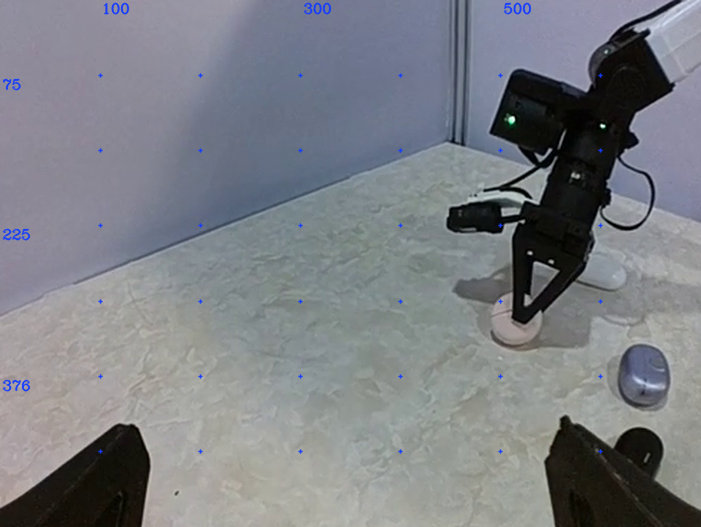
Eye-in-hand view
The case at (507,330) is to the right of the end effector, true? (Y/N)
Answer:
Y
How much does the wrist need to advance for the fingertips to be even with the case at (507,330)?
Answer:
Approximately 28.4cm
